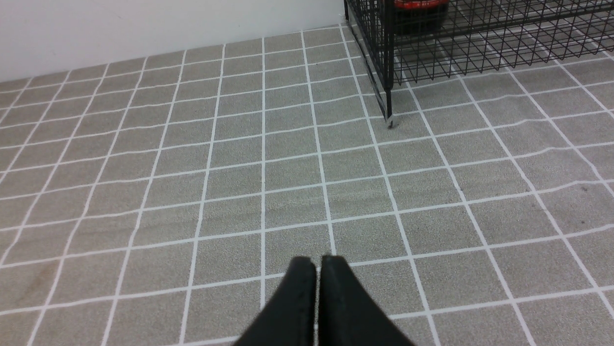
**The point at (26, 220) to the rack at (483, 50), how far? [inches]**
17.8

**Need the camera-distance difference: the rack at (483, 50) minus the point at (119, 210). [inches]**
4.4

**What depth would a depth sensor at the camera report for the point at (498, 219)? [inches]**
11.8

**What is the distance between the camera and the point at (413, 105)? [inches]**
16.1

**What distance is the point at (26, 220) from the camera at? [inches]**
14.1

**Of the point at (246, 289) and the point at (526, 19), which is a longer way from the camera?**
point at (526, 19)

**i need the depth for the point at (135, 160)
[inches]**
15.8

